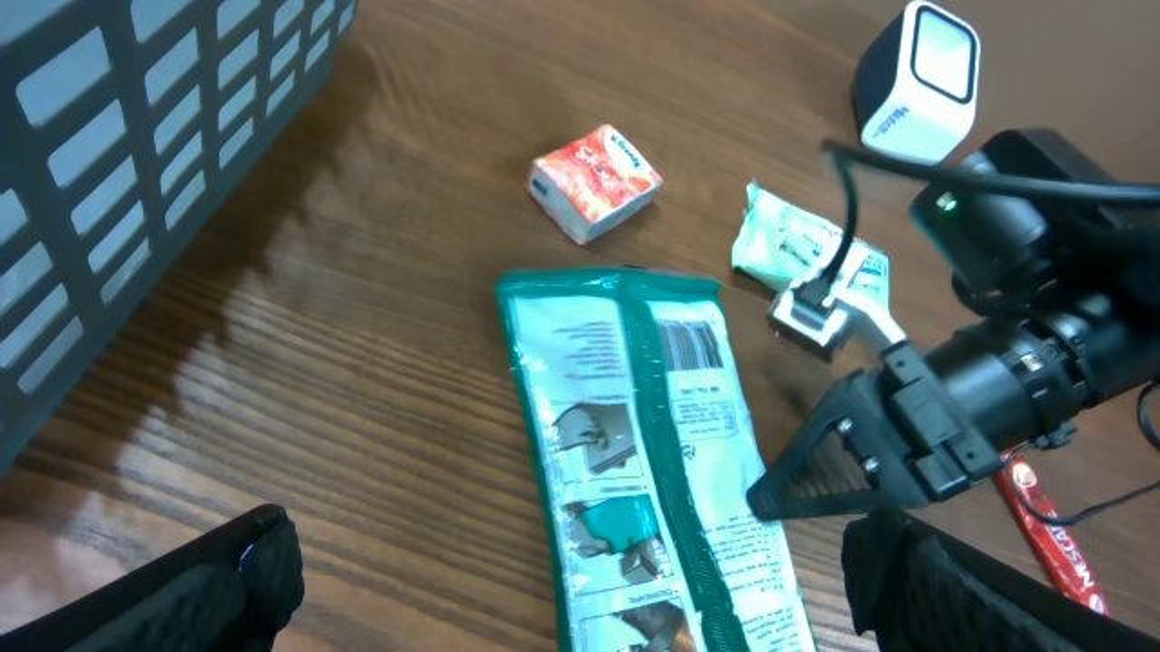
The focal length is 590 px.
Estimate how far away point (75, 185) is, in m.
0.170
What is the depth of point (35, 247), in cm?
16.7
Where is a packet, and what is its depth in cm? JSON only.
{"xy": [671, 564], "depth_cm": 28.0}
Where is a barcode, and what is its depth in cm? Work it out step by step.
Location: (686, 335)
Endpoints: (688, 322), (692, 369)
Size in the image = sqrt((692 - 688)**2 + (369 - 322)**2) = 47 px
Actual size ~ 2.8 cm
Distance = focal length * actual size / size in the image = 590 * 2.8 / 47 = 35.1 cm
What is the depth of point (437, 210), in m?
0.335
